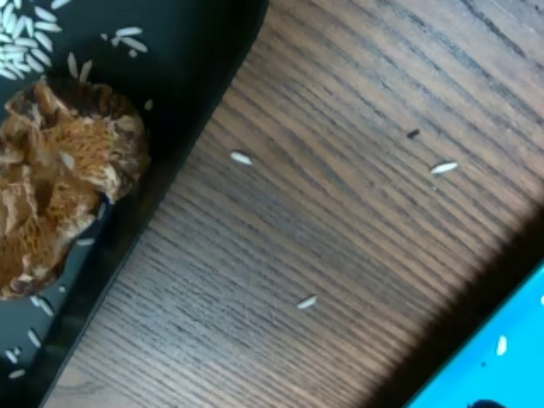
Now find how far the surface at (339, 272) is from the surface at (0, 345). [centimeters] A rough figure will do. 11 centimetres
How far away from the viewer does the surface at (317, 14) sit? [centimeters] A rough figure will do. 15 centimetres
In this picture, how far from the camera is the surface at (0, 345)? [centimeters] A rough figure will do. 17 centimetres
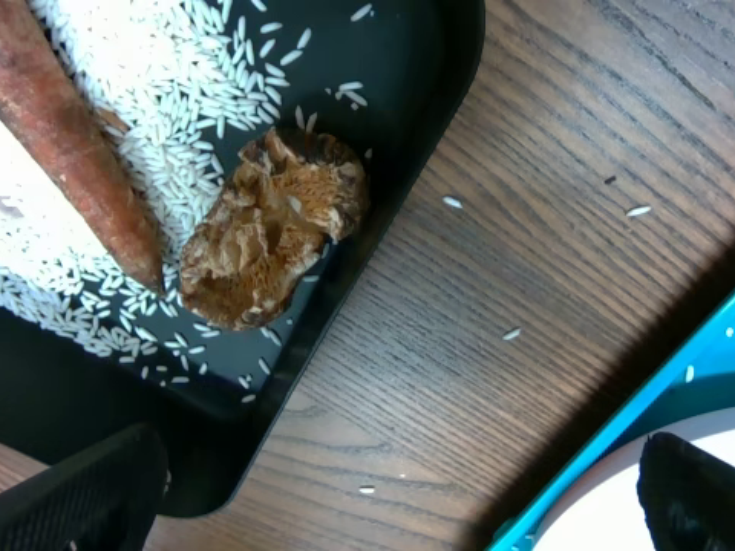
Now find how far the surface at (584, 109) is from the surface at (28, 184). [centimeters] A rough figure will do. 18 centimetres
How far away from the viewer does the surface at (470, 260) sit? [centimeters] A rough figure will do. 16 centimetres
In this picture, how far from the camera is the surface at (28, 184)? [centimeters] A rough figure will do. 17 centimetres
